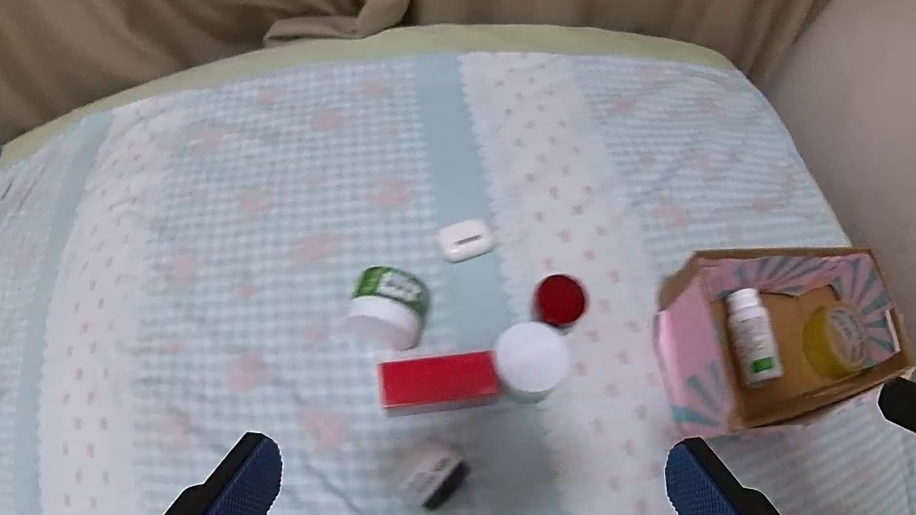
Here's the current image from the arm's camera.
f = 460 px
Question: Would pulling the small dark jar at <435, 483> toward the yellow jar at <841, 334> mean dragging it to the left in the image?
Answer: no

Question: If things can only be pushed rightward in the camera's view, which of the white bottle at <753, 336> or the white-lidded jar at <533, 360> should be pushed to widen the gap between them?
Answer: the white bottle

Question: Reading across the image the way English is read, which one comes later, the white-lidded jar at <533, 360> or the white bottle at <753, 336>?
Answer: the white bottle

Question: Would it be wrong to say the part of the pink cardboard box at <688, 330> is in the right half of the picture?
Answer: no

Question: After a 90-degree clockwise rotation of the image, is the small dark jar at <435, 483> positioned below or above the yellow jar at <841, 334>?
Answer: above

